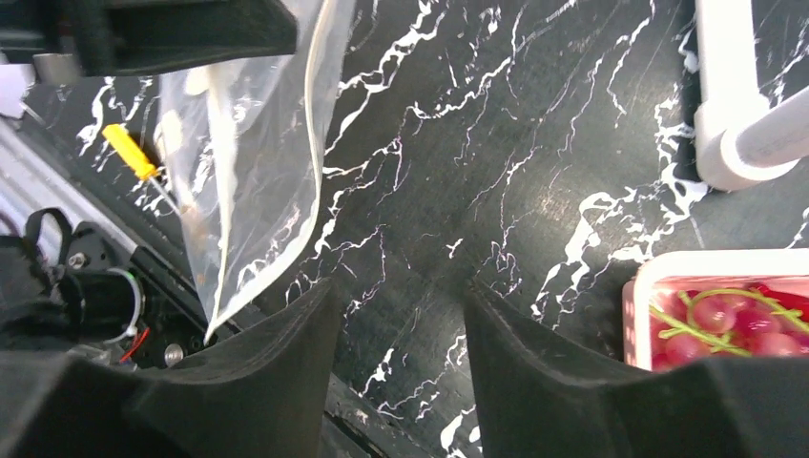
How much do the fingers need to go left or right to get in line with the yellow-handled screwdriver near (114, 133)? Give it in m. left 0.265 m
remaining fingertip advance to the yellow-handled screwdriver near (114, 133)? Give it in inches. around 9.3 in
